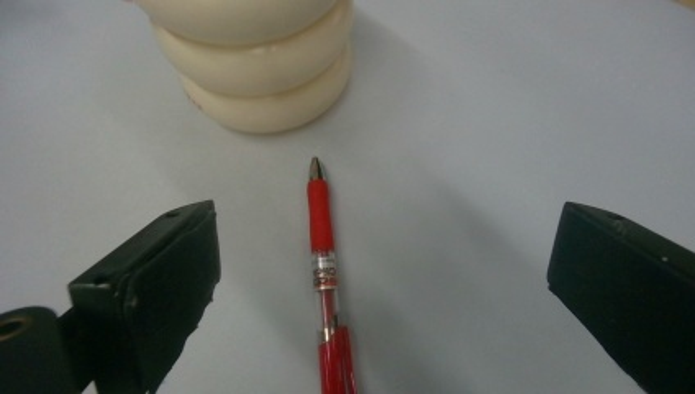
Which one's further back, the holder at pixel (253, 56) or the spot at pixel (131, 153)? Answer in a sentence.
Measured from the camera, the farther of the holder at pixel (253, 56) and the spot at pixel (131, 153) is the spot at pixel (131, 153).
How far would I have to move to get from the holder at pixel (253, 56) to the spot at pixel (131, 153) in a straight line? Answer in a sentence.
From the holder at pixel (253, 56) to the spot at pixel (131, 153) it is 10.5 centimetres.
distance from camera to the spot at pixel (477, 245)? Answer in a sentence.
The spot at pixel (477, 245) has a depth from the camera of 18.7 centimetres.
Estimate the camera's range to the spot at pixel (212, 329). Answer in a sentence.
In this image, the depth of the spot at pixel (212, 329) is roughly 16.8 centimetres.
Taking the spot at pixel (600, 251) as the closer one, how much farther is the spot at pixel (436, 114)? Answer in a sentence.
Depth-wise, the spot at pixel (436, 114) exceeds the spot at pixel (600, 251) by 14.8 centimetres.
